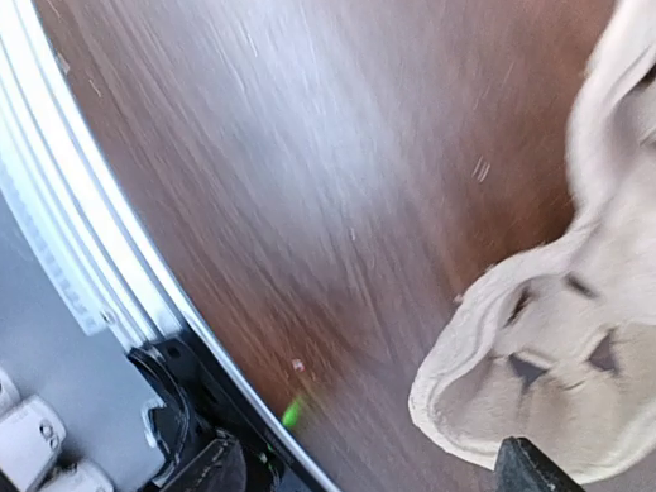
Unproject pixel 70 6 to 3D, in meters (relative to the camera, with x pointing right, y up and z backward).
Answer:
(-0.142, 0.127, -0.179)

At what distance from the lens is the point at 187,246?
0.217m

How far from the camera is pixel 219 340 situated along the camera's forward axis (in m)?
0.242

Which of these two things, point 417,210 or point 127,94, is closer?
point 417,210

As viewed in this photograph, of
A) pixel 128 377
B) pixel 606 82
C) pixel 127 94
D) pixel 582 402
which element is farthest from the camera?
pixel 128 377

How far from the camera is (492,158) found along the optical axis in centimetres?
14.7

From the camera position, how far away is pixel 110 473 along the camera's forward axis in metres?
0.438

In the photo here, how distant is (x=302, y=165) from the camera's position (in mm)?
174

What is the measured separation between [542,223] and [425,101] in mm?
64

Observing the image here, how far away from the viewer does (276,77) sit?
161 mm

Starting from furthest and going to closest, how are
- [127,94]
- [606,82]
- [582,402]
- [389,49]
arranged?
1. [127,94]
2. [582,402]
3. [389,49]
4. [606,82]

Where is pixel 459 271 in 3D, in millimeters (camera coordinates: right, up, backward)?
(54, -11, -171)

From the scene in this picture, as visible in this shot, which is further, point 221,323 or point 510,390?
point 221,323

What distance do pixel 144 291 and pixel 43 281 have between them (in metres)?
0.120

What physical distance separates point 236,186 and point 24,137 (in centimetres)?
17.2

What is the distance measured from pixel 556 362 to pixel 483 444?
56 millimetres

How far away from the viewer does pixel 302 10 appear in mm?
146

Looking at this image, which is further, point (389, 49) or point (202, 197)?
point (202, 197)

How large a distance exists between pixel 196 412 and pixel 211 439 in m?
0.022

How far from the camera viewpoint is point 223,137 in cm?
18.1

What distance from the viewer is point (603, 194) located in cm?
10.1

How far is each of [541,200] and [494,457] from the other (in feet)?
0.337

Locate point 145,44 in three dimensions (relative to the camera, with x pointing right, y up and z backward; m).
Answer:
(-0.087, 0.093, -0.174)
